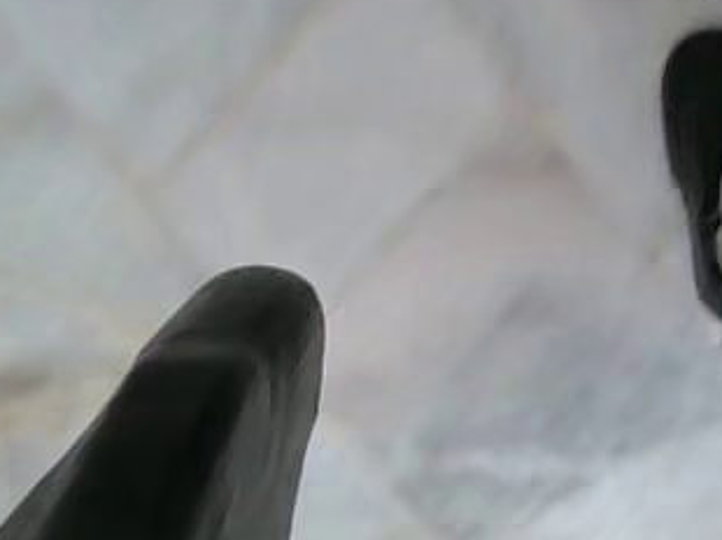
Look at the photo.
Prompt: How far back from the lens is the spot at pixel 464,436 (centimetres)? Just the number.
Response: 67.7

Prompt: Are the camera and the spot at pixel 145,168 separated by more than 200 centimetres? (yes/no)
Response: no

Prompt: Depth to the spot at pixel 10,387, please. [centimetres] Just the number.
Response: 76.4

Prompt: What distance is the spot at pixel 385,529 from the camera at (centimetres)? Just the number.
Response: 71.1

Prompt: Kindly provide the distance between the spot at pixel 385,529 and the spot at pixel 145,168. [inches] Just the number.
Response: 12.3

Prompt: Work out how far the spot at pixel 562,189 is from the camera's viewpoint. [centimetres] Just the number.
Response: 61.9

